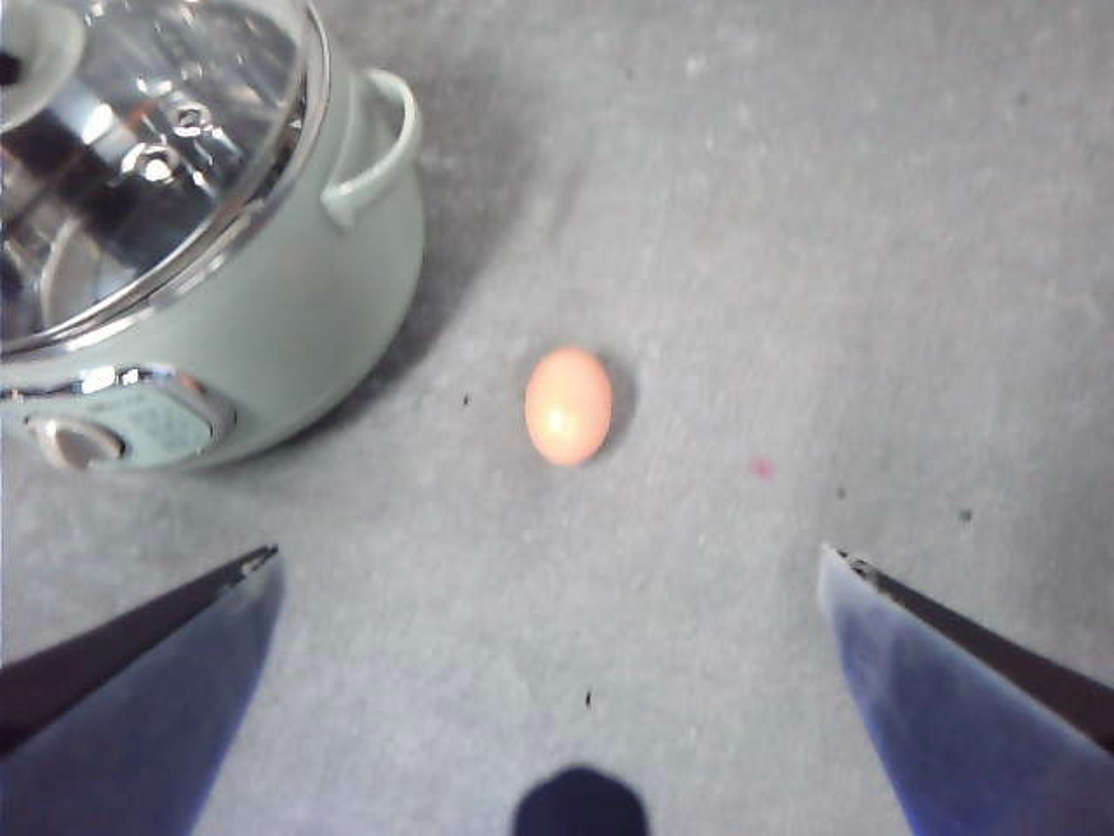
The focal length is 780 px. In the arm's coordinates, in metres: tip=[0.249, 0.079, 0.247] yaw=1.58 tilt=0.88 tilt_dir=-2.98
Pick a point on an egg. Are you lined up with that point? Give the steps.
Egg: at (568, 404)
Spot straight below the gripper: (657, 731)
Error right in the picture ≈ -0.034 m
Error up in the picture ≈ 0.137 m
Picture right, in the arm's axes = (cos(yaw), sin(yaw)) = (cos(1.58), sin(1.58)) = (-0.009, 1.000)
Picture up, in the arm's axes = (-sin(yaw), cos(yaw)) = (-1.000, -0.009)
Move = error right * picture right + error up * picture up = -0.034 * (-0.009, 1.000) + 0.137 * (-1.000, -0.009) = (-0.137, -0.035) m
Goal = tip + move = (0.249, 0.079) + (-0.137, -0.035) = (0.112, 0.044) m
Distance to move = sqrt((-0.137)^2 + (-0.035)^2) = 0.141 m
Lined up (within 0.02 m)? 0.141 >= 0.02, so no
